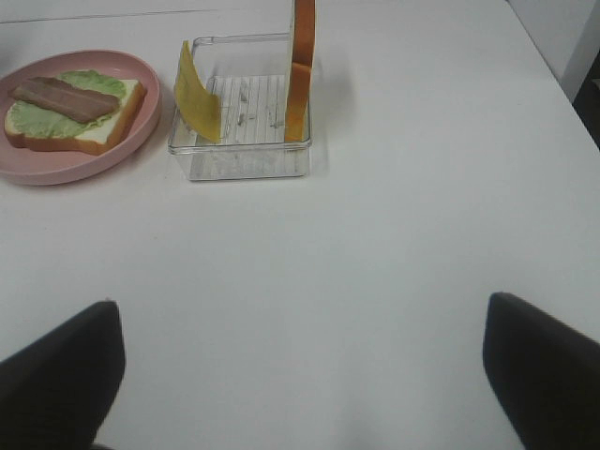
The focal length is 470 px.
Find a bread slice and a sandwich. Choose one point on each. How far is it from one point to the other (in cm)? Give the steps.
Bread slice: pixel (98, 140), depth ≈ 47.7 cm
Sandwich: pixel (78, 110), depth ≈ 49.6 cm
Gap across the image ≈ 4.5 cm
Depth gap = 49.6 − 47.7 = 1.9 cm
Straight-line distance = √(gap across the image² + depth gap²) = √(4.5² + 1.9²) = 4.9 cm
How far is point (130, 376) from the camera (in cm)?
34.3
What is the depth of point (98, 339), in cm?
10.6
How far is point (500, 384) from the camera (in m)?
0.114
